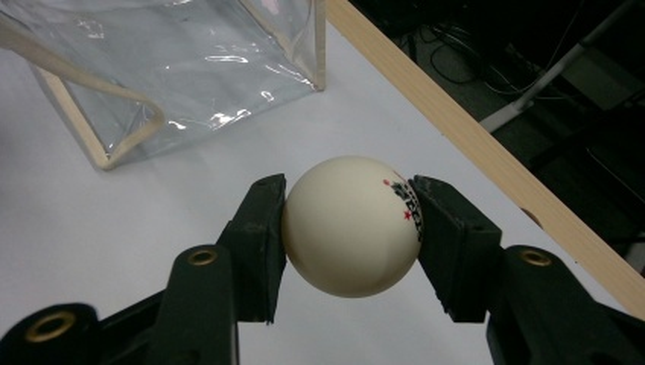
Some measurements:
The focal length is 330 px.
Query: Which is farther out, the point at x=172, y=70 or the point at x=472, y=95? Use a full sentence.
Result: Of the point at x=172, y=70 and the point at x=472, y=95, the more remote from the camera is the point at x=472, y=95.
Query: In this picture, how far from the camera is the point at x=370, y=69? A rough figure will do. Use a full sentence.
Result: Along the camera's viewing axis, the point at x=370, y=69 is 0.44 metres out.
Query: depth from camera for the point at x=305, y=324
A rough figure will do. Use a full sentence.
Result: From the viewpoint of this photo, the point at x=305, y=324 is 0.26 metres away.
Query: Which sits closer to the camera, the point at x=128, y=174 or the point at x=587, y=49, in this frame? Use a full sentence.
Result: Between the point at x=128, y=174 and the point at x=587, y=49, the one closer to the camera is the point at x=128, y=174.
Query: What's the z-distance of the point at x=431, y=157 from the camera? A rough figure will do. Use a full sentence.
Result: Measured from the camera, the point at x=431, y=157 is 0.38 metres away.
Query: So how far is the point at x=128, y=174 from the point at x=172, y=70? A rough figure will do. Use a full sentence.
Result: The real-world distance between the point at x=128, y=174 and the point at x=172, y=70 is approximately 0.13 metres.
